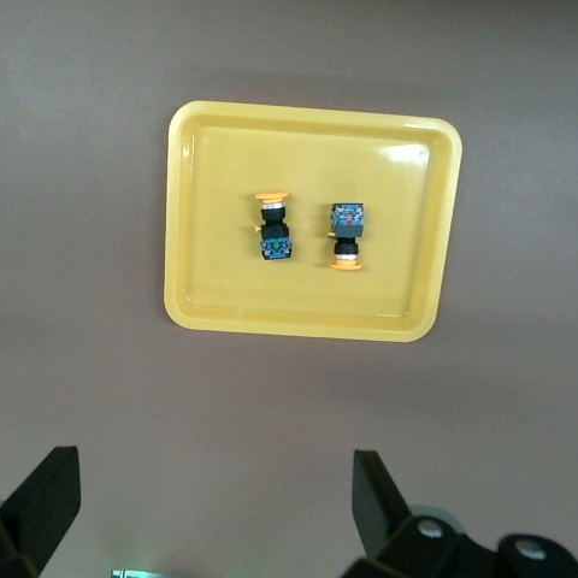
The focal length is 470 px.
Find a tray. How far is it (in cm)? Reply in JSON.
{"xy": [224, 266], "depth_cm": 58.3}
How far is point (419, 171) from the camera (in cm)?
55.9
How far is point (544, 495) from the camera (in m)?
0.65
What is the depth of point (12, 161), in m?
0.55
